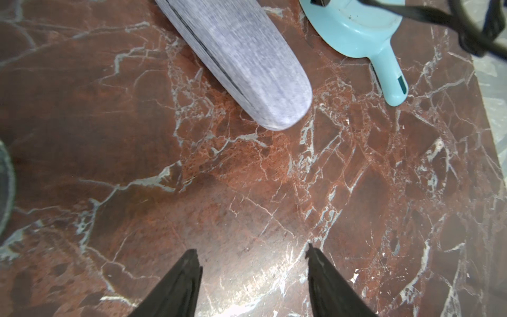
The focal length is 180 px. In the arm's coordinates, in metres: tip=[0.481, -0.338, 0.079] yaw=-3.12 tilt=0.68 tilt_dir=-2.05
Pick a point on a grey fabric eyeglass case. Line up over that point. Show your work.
Grey fabric eyeglass case: at (241, 55)
Going straight down, the gripper lands at: (227, 228)
Offset right in the picture ≈ 0.000 m
Offset up in the picture ≈ 0.123 m
Picture right, in the arm's axes = (cos(yaw), sin(yaw)) = (cos(-3.12), sin(-3.12)) = (-1.000, -0.022)
Picture up, in the arm's axes = (-sin(yaw), cos(yaw)) = (0.022, -1.000)
Move = offset right * picture right + offset up * picture up = 0.000 * (-1.000, -0.022) + 0.123 * (0.022, -1.000) = (0.003, -0.123) m
New position = tip + move = (0.481, -0.338) + (0.003, -0.123) = (0.484, -0.461) m
Length of the move = sqrt(0.003^2 + (-0.123)^2) = 0.123 m
Already lined up (within 0.02 m)? 0.123 >= 0.02, so no
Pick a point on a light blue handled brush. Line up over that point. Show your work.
Light blue handled brush: at (357, 33)
Going straight down, the gripper lands at: (227, 228)
Offset right in the picture ≈ 0.131 m
Offset up in the picture ≈ 0.183 m
Picture right, in the arm's axes = (cos(yaw), sin(yaw)) = (cos(-3.12), sin(-3.12)) = (-1.000, -0.022)
Picture up, in the arm's axes = (-sin(yaw), cos(yaw)) = (0.022, -1.000)
Move = offset right * picture right + offset up * picture up = 0.131 * (-1.000, -0.022) + 0.183 * (0.022, -1.000) = (-0.127, -0.186) m
New position = tip + move = (0.481, -0.338) + (-0.127, -0.186) = (0.354, -0.524) m
Length of the move = sqrt((-0.127)^2 + (-0.186)^2) = 0.225 m
Already lined up (within 0.02 m)? 0.225 >= 0.02, so no
